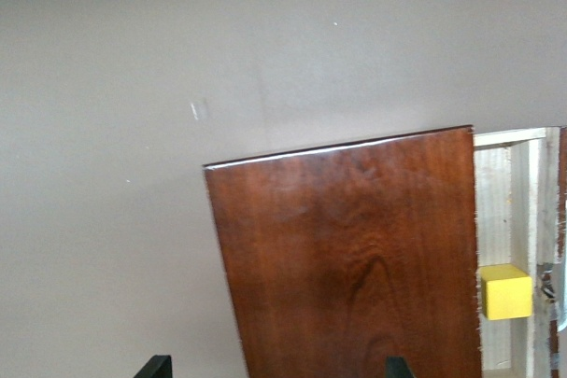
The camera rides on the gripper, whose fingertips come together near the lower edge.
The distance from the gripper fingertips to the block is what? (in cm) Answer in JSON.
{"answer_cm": 33.9}
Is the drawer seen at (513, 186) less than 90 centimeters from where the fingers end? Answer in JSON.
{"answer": true}
